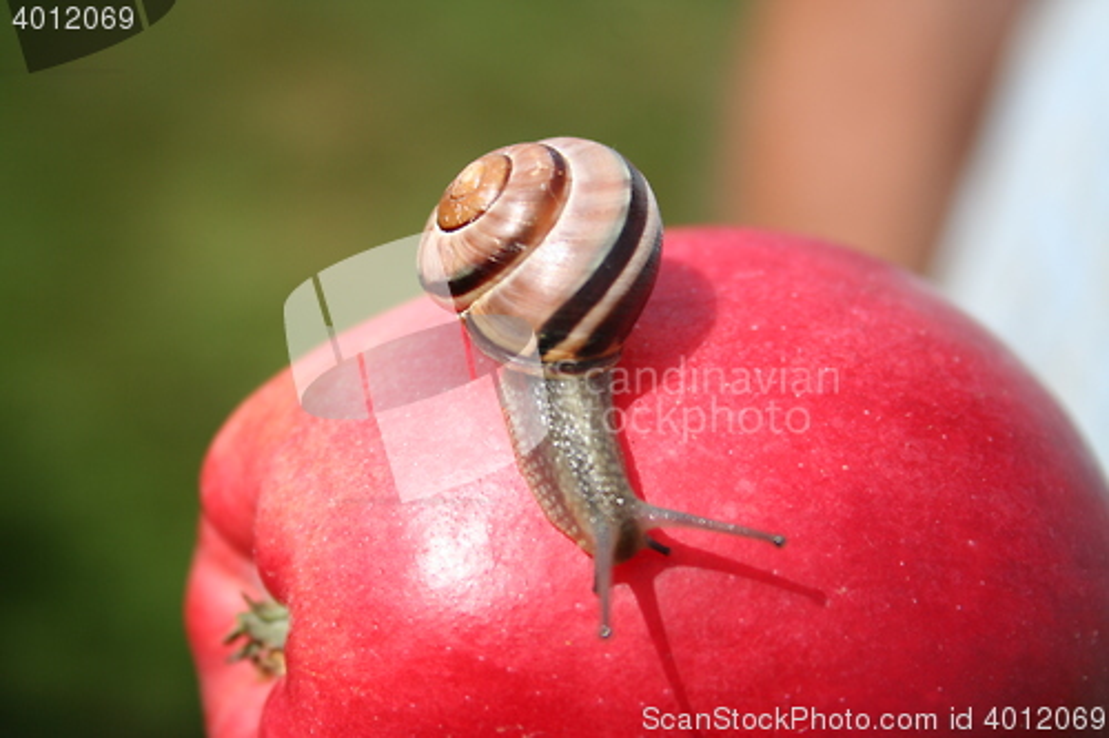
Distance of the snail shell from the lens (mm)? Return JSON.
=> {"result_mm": 134}
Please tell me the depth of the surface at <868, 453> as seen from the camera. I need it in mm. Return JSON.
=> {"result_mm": 131}
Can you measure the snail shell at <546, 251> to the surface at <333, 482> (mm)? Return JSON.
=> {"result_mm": 26}
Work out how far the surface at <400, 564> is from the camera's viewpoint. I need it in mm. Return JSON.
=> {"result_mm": 129}
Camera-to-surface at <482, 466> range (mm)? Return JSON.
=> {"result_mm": 131}
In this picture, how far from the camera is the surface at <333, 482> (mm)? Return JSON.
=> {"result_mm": 136}
